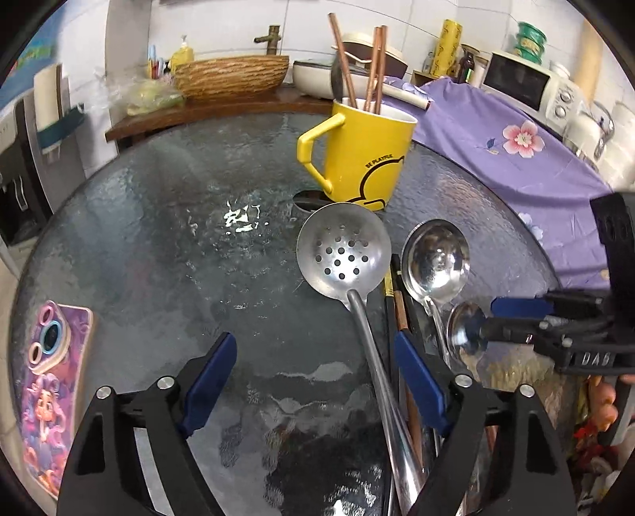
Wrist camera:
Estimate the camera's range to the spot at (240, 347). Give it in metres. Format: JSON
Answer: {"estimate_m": 0.139}
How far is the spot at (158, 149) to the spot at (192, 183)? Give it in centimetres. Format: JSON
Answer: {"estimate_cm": 17.4}
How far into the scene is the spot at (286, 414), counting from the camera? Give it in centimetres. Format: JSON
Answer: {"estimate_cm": 11.7}
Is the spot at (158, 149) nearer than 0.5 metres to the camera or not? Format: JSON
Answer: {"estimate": true}
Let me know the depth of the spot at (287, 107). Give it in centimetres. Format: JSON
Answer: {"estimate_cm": 57.5}
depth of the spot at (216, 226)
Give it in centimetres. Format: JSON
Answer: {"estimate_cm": 20.5}
